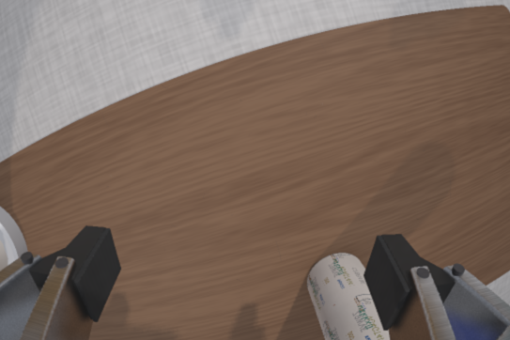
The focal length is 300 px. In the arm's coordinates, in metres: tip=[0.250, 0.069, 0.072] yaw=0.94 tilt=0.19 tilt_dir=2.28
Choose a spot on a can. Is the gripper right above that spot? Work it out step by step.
Can: pixel (351, 326)
Going straight down, the gripper lands at: (237, 167)
Error right in the picture: about 0.072 m
Error up in the picture: about -0.077 m
Picture right, in the arm's axes = (cos(yaw), sin(yaw)) = (cos(0.94), sin(0.94)) = (0.590, 0.808)
Picture up, in the arm's axes = (-sin(yaw), cos(yaw)) = (-0.808, 0.590)
Move = error right * picture right + error up * picture up = 0.072 * (0.590, 0.808) + (-0.077) * (-0.808, 0.590) = (0.105, 0.013) m
Target = tip + move = (0.250, 0.069) + (0.105, 0.013) = (0.355, 0.082) m
Distance to move = sqrt(0.105^2 + 0.013^2) = 0.106 m
Lined up (within 0.02 m)? 0.106 >= 0.02, so no
